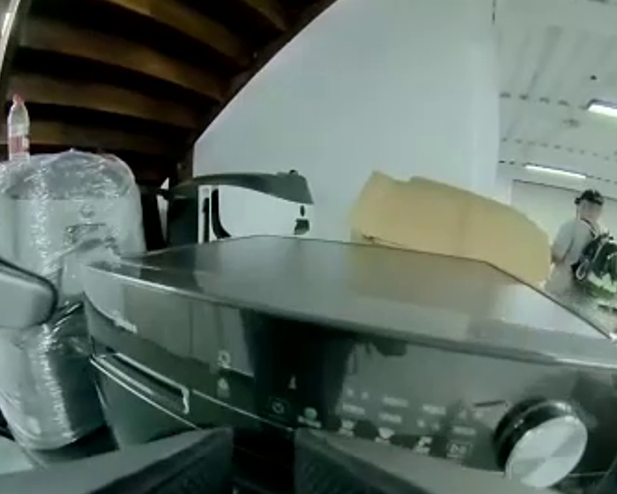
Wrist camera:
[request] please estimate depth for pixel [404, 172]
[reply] Approximately 137.7 cm.
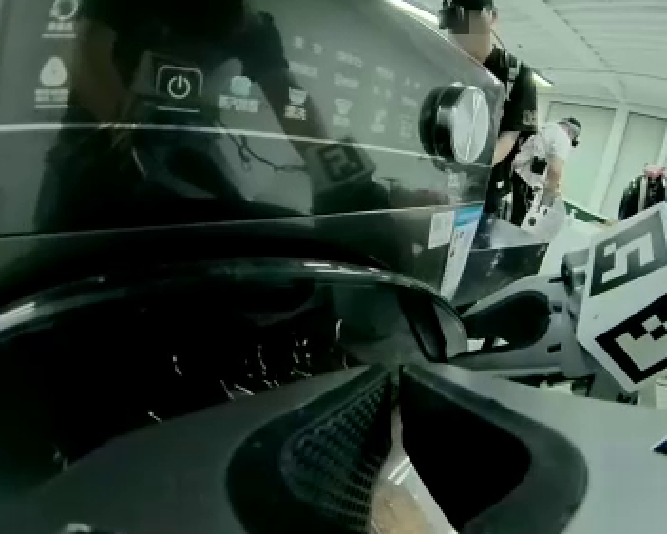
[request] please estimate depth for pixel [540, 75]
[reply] Approximately 344.1 cm.
